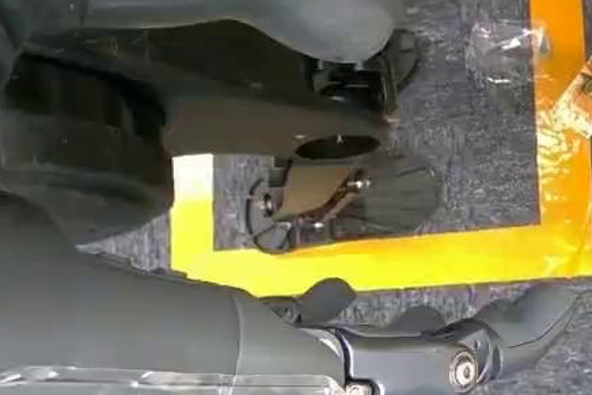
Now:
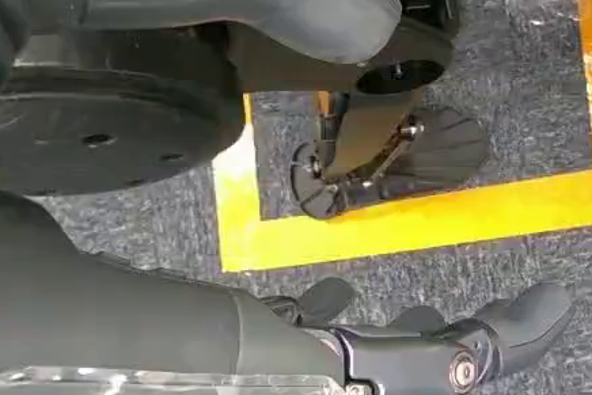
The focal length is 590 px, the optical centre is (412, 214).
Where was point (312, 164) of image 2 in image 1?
[266, 202]
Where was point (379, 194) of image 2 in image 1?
[331, 234]
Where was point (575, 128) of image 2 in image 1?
[523, 184]
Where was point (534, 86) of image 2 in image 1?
[487, 140]
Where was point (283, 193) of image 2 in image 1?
[237, 225]
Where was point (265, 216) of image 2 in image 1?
[218, 246]
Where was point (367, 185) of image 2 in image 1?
[318, 226]
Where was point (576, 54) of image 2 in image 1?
[529, 114]
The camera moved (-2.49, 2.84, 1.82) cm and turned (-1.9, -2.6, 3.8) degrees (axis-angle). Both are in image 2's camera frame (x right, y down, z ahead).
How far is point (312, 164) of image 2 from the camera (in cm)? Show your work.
Same point in image 1: (266, 202)
Lens distortion: small
Without the rotation = (266, 202) rotated by (1.9, 2.6, -3.8) degrees = (293, 191)
Shift in y = 191 − 164 = 27 px
Pixels from centre = 191 − 214 = -23 px
Depth = (focal length × move down − pixels from centre × move ahead) / shift = (590 × 2.84 − (-23) × 1.82) / 27 = (1675.6 − (-41.86)) / 27 = 1717.46 / 27 = 63.6 cm
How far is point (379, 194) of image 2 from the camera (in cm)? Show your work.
Same point in image 1: (331, 234)
Lens distortion: small
Without the rotation = (331, 234) rotated by (1.9, 2.6, -3.8) degrees = (359, 219)
Shift in y = 219 − 194 = 25 px
Pixels from centre = 219 − 214 = 5 px
Depth = (focal length × move down − pixels from centre × move ahead) / shift = (590 × 2.84 − 5 × 1.82) / 25 = (1675.6 − 9.1) / 25 = 1666.5 / 25 = 66.7 cm
